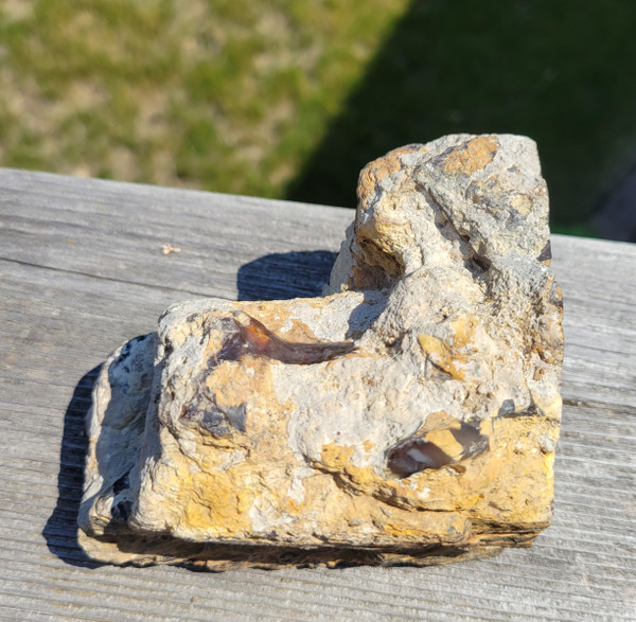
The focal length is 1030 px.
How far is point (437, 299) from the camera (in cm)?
22.5
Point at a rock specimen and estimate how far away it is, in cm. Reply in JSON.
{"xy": [351, 389], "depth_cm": 21.7}
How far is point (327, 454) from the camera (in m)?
0.21
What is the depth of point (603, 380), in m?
0.28
